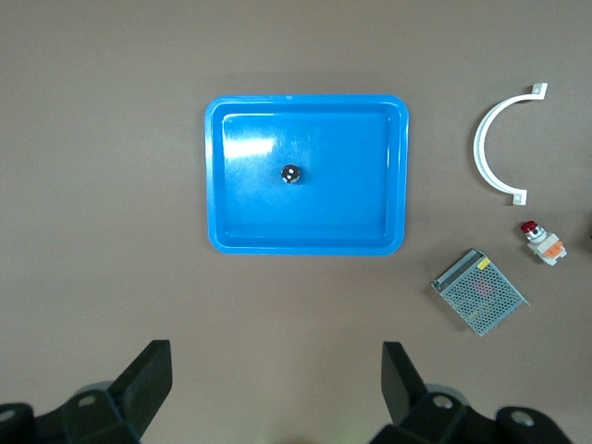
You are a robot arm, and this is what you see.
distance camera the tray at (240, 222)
About 640 mm.
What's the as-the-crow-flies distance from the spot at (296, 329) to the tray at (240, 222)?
About 224 mm.
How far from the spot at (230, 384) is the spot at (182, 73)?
About 575 mm.
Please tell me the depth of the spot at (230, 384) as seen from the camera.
About 688 mm.
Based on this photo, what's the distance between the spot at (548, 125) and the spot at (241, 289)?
About 604 mm.
